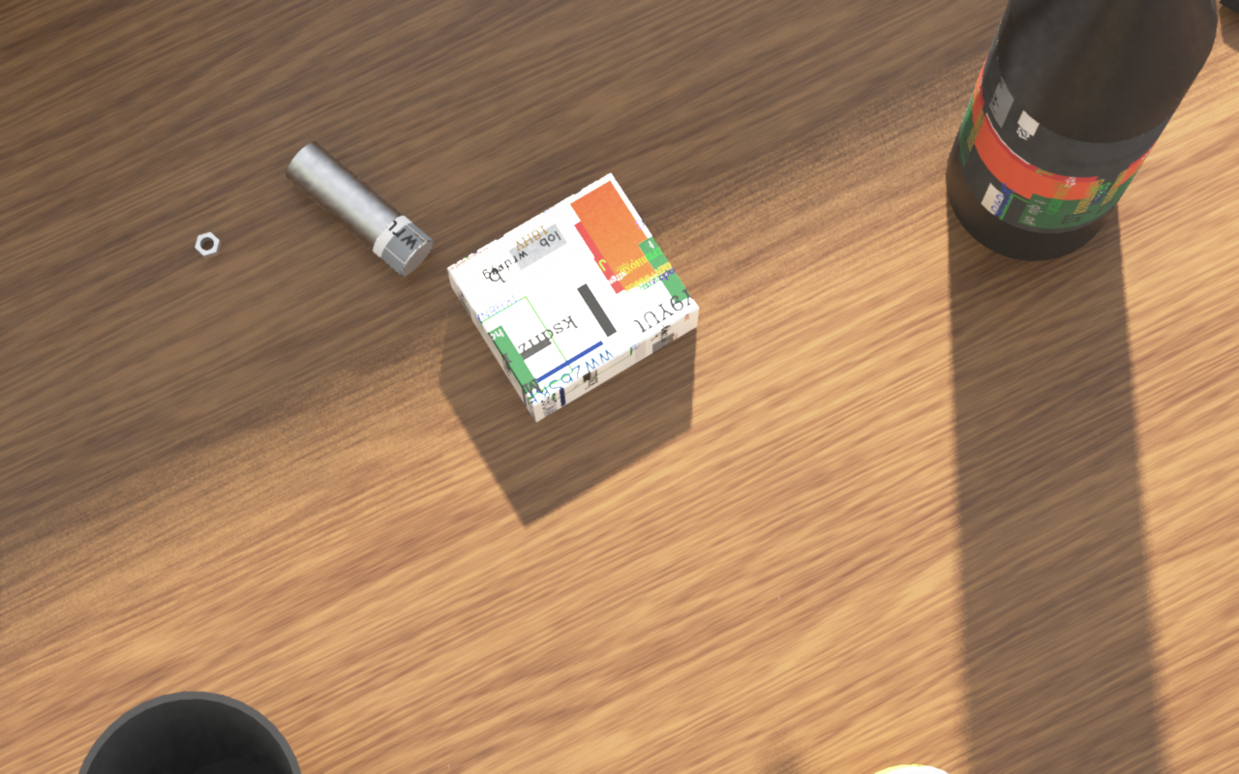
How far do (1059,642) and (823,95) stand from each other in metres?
0.266

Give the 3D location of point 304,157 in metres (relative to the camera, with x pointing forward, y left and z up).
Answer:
(1.019, 0.139, 0.101)

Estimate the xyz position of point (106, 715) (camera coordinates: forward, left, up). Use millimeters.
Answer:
(980, 217, -139)

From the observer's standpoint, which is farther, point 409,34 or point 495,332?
point 409,34

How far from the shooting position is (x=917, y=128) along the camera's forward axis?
1.044 meters

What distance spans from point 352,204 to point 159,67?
0.392ft

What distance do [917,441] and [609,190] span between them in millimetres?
173

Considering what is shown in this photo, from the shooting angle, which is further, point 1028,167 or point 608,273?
point 608,273

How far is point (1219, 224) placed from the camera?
103.2cm

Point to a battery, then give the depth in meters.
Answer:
(359, 208), 1.013 meters

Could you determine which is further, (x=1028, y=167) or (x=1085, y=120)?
(x=1028, y=167)

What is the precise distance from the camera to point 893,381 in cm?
101.5

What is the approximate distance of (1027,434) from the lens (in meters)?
1.008

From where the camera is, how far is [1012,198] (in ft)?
3.160

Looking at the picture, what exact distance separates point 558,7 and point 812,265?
168 millimetres

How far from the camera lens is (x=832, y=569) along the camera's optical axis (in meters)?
0.994

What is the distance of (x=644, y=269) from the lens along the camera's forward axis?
99.7cm

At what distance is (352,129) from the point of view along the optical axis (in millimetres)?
1045
